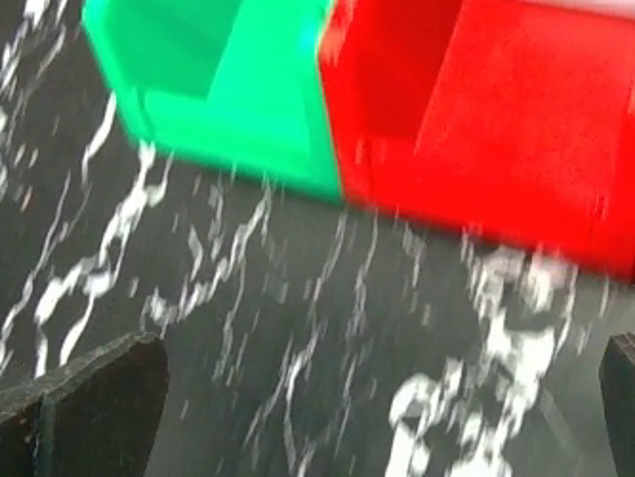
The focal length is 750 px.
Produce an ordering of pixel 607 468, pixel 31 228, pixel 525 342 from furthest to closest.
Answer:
1. pixel 31 228
2. pixel 525 342
3. pixel 607 468

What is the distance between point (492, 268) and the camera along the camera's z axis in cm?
30.4

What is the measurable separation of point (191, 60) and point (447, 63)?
0.128 meters

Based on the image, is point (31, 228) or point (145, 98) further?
point (31, 228)

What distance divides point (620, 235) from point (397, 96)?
109mm

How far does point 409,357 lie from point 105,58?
186 millimetres

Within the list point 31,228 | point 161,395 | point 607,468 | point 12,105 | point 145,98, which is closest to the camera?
point 161,395

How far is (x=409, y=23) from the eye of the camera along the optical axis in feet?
0.990

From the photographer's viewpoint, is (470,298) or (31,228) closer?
(470,298)

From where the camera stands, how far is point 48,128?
450 millimetres

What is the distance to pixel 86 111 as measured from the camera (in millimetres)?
438

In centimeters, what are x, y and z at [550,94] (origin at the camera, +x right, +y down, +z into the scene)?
(9.7, -6.0, 30.3)

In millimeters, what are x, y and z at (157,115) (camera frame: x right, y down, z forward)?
(-71, -55, 355)

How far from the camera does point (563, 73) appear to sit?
11.87 inches

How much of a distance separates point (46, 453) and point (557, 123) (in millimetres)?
250

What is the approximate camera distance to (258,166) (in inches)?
13.18

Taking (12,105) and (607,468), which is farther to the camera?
(12,105)

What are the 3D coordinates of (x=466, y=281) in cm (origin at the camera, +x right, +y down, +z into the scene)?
(6.2, 1.8, 30.8)

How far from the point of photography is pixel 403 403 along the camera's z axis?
0.311 meters

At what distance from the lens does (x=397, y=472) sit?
0.306 m

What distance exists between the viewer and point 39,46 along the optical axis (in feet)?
1.536

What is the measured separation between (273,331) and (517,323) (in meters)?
0.115

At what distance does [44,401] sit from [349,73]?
192mm
